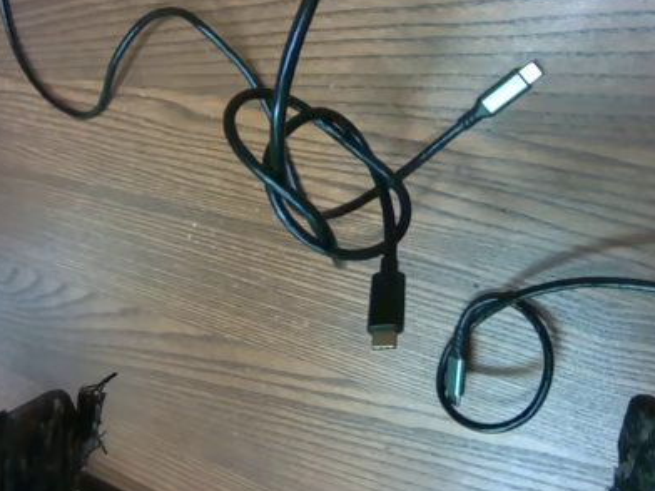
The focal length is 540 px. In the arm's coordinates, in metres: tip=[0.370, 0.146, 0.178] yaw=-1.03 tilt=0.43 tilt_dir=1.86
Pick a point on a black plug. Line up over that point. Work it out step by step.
Black plug: at (385, 314)
Spot straight below the gripper: (523, 182)
Gap right in the image ~ -0.028 m
Gap up in the image ~ -0.025 m
Image right, in the arm's axes = (cos(yaw), sin(yaw)) = (cos(-1.03), sin(-1.03)) = (0.515, -0.857)
Image up, in the arm's axes = (-sin(yaw), cos(yaw)) = (0.857, 0.515)
Move = gap right * image right + gap up * image up = -0.028 * (0.515, -0.857) + (-0.025) * (0.857, 0.515) = (-0.036, 0.011) m
Goal = tip + move = (0.370, 0.146) + (-0.036, 0.011) = (0.334, 0.157) m
Distance to move = sqrt((-0.036)**2 + 0.011**2) = 0.038 m
Lined up already (within 0.02 m)? 0.038 >= 0.02, so no
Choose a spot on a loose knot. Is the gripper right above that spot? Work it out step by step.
Loose knot: at (323, 177)
Spot straight below the gripper: (523, 182)
Gap right in the image ~ -0.108 m
Gap up in the image ~ -0.009 m
Image right, in the arm's axes = (cos(yaw), sin(yaw)) = (cos(-1.03), sin(-1.03)) = (0.515, -0.857)
Image up, in the arm's axes = (-sin(yaw), cos(yaw)) = (0.857, 0.515)
Move = gap right * image right + gap up * image up = -0.108 * (0.515, -0.857) + (-0.009) * (0.857, 0.515) = (-0.063, 0.088) m
Goal = tip + move = (0.370, 0.146) + (-0.063, 0.088) = (0.307, 0.234) m
Distance to move = sqrt((-0.063)**2 + 0.088**2) = 0.108 m
Lined up (within 0.02 m)? 0.108 >= 0.02, so no
